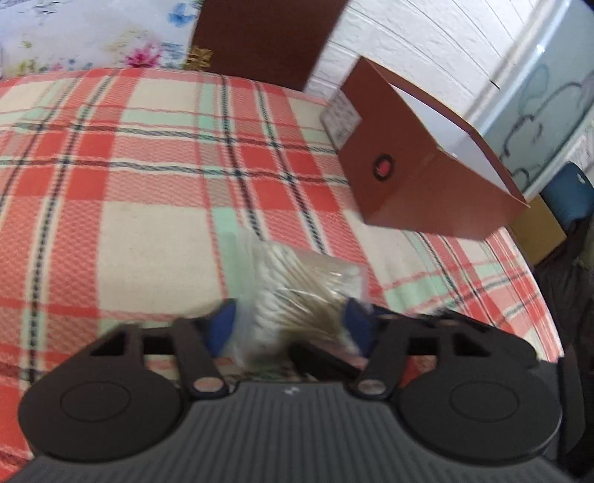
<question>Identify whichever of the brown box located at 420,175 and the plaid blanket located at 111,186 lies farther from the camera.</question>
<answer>the brown box</answer>
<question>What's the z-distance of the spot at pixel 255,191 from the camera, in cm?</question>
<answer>about 22.8 centimetres</answer>
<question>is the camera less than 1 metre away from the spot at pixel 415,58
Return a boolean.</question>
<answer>true</answer>
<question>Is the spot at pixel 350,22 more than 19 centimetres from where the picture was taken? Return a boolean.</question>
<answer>true</answer>
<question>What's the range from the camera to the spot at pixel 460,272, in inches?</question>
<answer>about 11.3 inches</answer>
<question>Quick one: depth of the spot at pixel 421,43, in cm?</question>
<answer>about 41.0 centimetres</answer>
